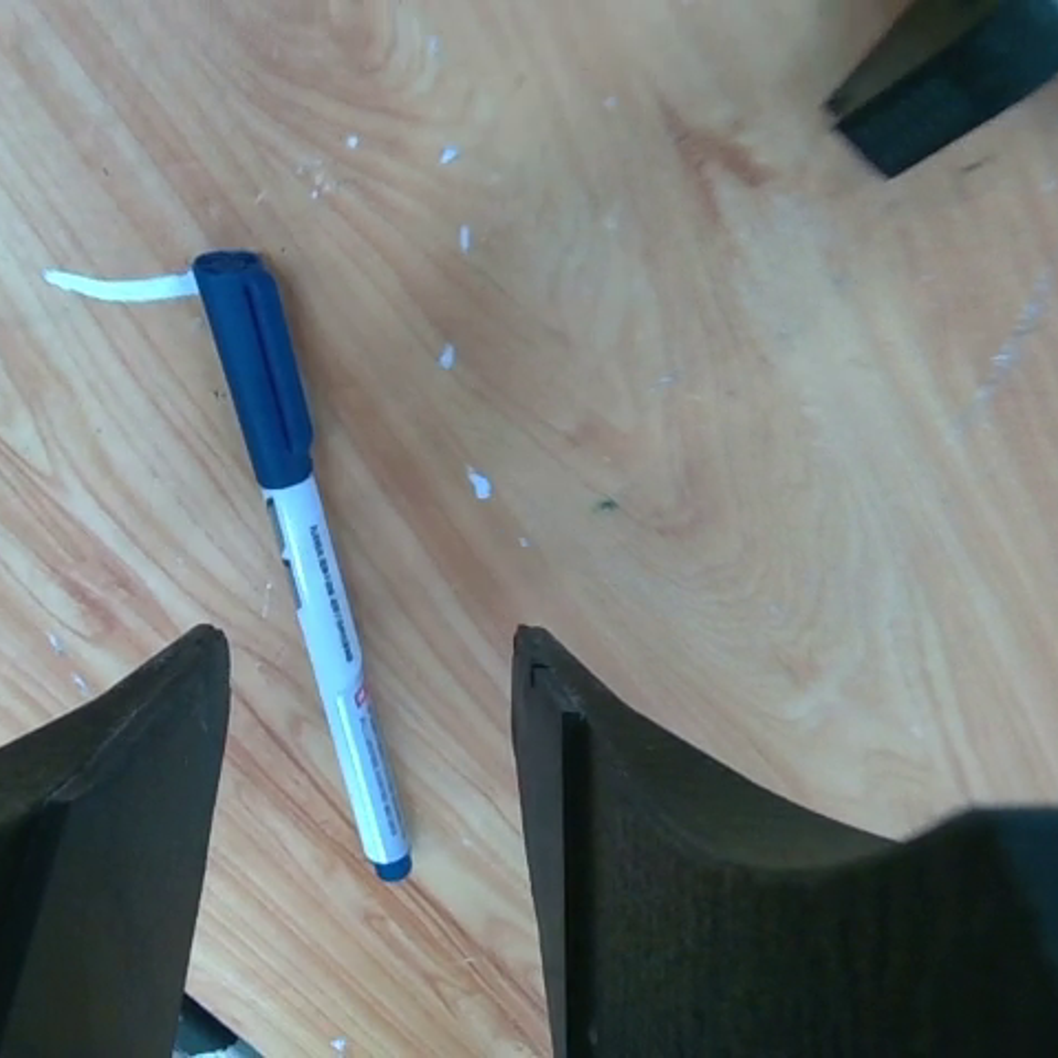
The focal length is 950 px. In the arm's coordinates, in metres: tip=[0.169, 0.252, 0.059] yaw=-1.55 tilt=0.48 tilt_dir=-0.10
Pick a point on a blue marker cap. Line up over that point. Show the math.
Blue marker cap: at (243, 309)
Spot straight below the gripper: (365, 540)
Error right in the picture ≈ -0.019 m
Error up in the picture ≈ 0.047 m
Picture right, in the arm's axes = (cos(yaw), sin(yaw)) = (cos(-1.55), sin(-1.55)) = (0.021, -1.000)
Picture up, in the arm's axes = (-sin(yaw), cos(yaw)) = (1.000, 0.021)
Move = error right × picture right + error up × picture up = -0.019 × (0.021, -1.000) + 0.047 × (1.000, 0.021) = (0.047, 0.020) m
New position = tip + move = (0.169, 0.252) + (0.047, 0.020) = (0.216, 0.272) m
Length of the move = √(0.047² + 0.020²) = 0.051 m
Lined up before moving (within 0.02 m)? 0.051 ≥ 0.02, so no
